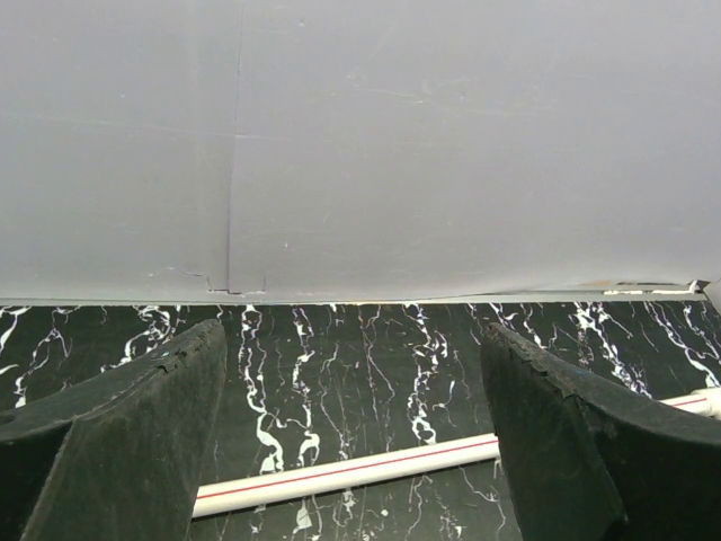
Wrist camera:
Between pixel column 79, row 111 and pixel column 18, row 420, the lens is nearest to pixel column 18, row 420.
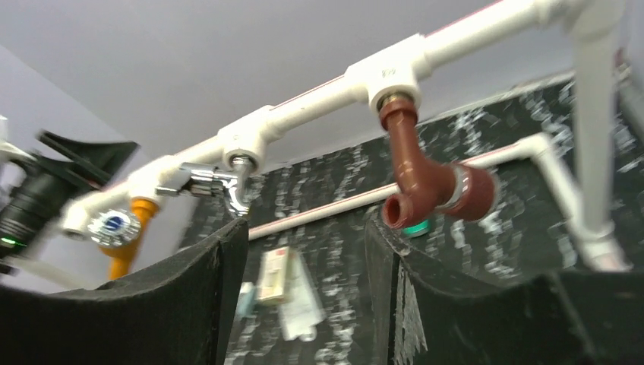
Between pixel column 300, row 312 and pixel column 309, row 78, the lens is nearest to pixel column 300, row 312.
